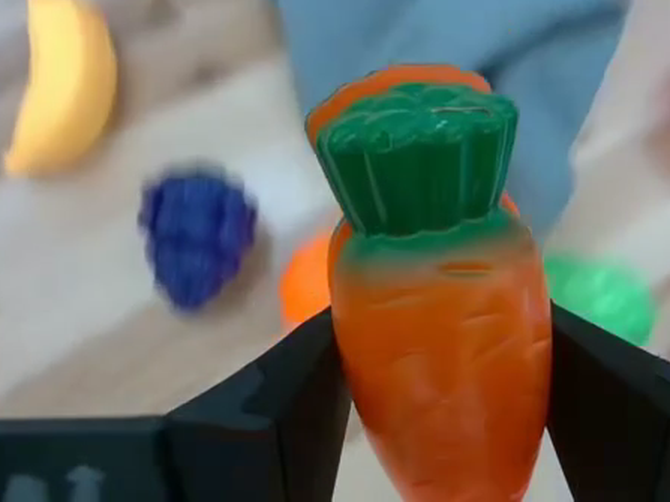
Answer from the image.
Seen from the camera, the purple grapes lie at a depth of 20.2 cm.
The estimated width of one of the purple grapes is 4.9 cm.
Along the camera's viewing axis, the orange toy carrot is 7.4 cm out.
